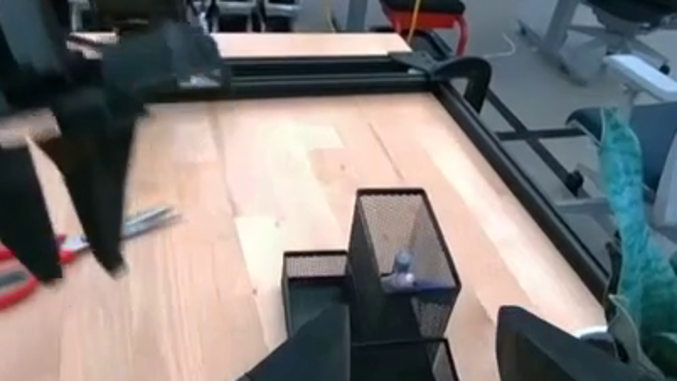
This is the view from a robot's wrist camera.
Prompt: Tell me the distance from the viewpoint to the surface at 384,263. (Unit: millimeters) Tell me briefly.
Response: Looks like 353 mm.

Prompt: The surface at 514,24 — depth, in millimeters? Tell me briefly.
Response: The depth is 3322 mm.

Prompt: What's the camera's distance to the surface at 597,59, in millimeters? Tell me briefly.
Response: The depth is 2991 mm.

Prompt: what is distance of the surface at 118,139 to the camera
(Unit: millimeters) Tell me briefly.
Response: 260 mm or so.

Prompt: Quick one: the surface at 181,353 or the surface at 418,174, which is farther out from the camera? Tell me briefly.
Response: Looks like the surface at 418,174.

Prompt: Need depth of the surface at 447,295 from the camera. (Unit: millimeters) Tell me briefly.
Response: Roughly 340 mm.

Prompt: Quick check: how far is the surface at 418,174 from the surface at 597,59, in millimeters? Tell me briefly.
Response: Around 2836 mm.

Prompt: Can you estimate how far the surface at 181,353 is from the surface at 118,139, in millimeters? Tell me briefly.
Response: They're about 192 mm apart.

